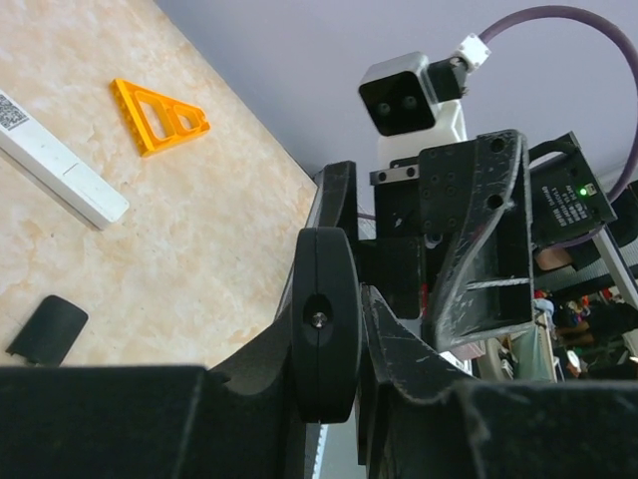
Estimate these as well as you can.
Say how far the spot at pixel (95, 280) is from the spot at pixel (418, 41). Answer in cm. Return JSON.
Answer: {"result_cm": 57.9}
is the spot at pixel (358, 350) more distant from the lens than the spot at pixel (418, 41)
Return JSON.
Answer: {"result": false}
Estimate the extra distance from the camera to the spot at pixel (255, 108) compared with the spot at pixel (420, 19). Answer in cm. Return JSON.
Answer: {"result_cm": 14.3}
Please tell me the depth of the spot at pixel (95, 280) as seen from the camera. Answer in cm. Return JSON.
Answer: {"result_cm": 41.2}
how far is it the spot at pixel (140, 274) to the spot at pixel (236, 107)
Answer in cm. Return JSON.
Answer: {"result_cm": 37.2}
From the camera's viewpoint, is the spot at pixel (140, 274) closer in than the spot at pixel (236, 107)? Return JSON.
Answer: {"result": true}
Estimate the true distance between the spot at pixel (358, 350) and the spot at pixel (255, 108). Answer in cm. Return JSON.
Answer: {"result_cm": 77.4}
